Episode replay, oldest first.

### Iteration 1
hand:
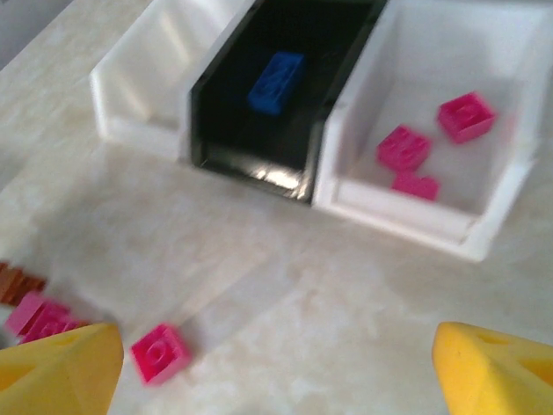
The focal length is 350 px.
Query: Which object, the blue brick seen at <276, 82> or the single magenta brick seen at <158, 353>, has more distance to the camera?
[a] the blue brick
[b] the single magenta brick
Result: [a]
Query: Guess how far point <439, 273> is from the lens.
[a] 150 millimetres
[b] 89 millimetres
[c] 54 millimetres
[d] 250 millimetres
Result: [d]

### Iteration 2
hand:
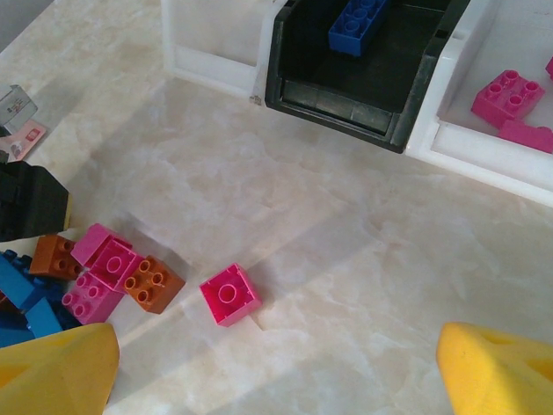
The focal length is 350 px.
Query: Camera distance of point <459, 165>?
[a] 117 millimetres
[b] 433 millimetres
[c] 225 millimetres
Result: [c]
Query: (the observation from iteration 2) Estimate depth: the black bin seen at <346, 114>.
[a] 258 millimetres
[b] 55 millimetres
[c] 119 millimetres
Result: [a]
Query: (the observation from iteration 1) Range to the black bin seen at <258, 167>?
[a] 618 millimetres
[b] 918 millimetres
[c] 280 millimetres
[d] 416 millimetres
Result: [c]
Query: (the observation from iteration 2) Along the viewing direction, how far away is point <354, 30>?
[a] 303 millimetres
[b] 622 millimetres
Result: [a]
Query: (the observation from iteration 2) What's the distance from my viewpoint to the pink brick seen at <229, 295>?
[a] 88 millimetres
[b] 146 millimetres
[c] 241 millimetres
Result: [c]
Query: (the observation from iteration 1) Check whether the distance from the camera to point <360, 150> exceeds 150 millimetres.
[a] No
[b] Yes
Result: [b]
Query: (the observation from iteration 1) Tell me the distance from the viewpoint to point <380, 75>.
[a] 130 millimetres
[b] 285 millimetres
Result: [b]
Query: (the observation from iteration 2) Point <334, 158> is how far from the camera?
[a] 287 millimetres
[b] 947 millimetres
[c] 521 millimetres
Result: [a]
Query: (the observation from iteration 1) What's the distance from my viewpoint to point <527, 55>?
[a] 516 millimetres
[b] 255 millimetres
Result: [b]
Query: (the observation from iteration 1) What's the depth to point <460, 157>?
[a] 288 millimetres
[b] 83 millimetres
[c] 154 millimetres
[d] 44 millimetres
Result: [a]
